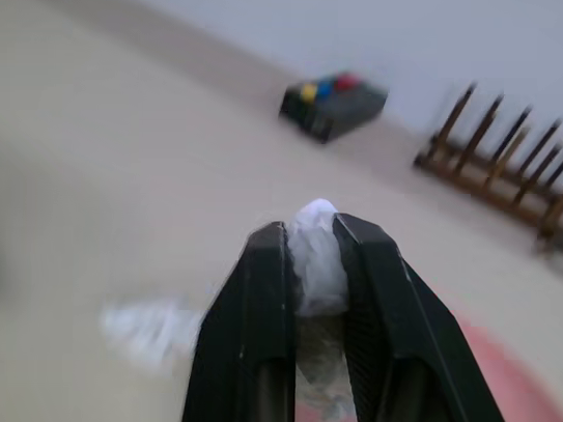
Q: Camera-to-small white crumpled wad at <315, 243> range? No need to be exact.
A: 0.08m
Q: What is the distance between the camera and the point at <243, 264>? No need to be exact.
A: 0.07m
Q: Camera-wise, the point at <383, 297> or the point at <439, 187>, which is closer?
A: The point at <383, 297>
